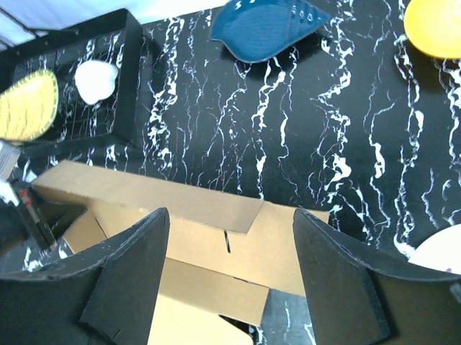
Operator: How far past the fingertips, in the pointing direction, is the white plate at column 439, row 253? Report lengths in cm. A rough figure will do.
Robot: 7 cm
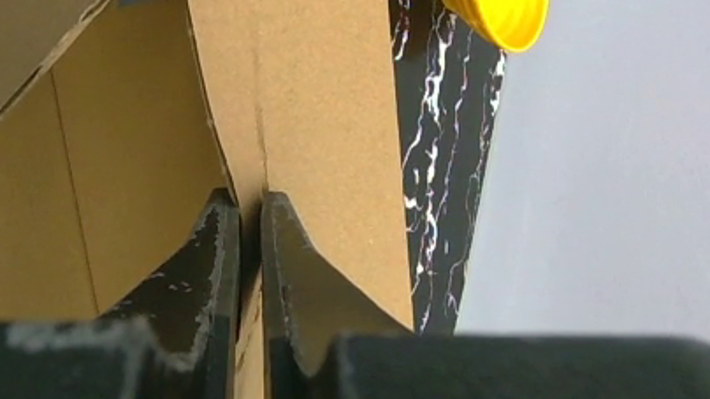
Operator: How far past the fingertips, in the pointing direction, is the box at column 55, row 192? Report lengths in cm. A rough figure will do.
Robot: 9 cm
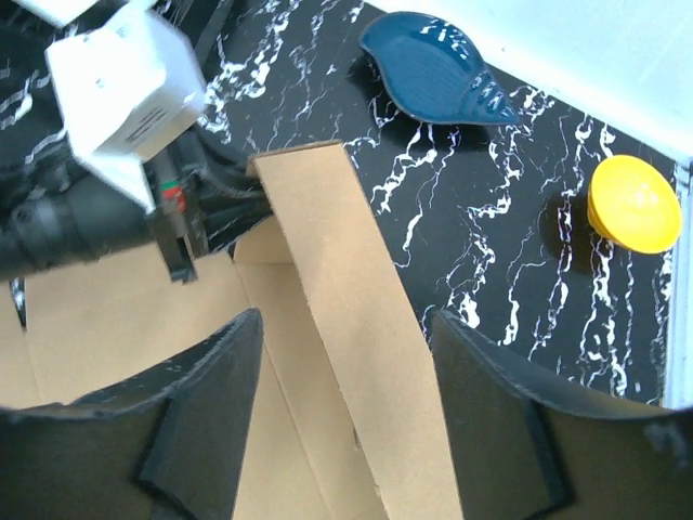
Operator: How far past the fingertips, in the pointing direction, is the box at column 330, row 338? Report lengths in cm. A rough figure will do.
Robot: 4 cm
